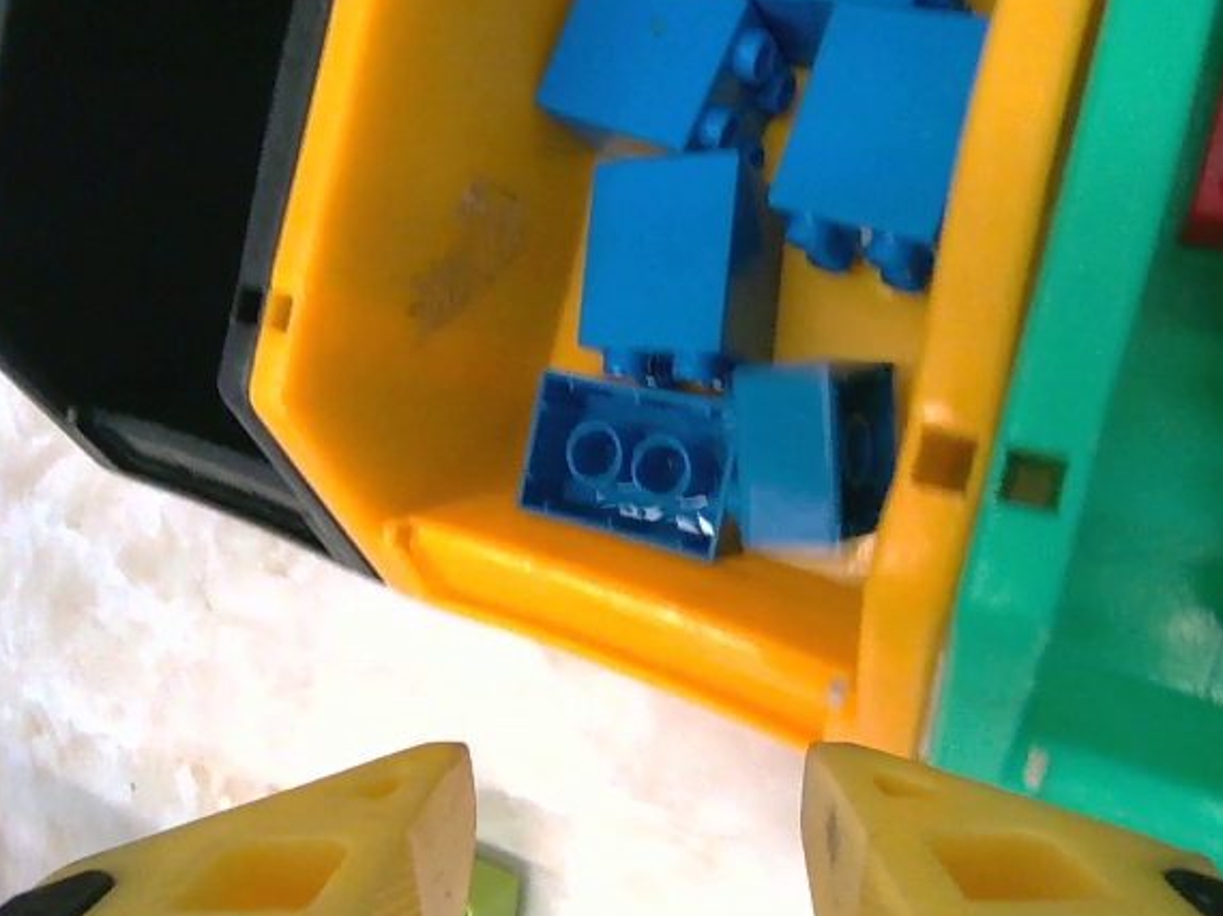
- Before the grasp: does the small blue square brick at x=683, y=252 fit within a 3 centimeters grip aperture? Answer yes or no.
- No
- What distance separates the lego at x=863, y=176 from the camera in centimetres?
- 14.8 centimeters
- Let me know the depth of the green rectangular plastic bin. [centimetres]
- 14.2 centimeters
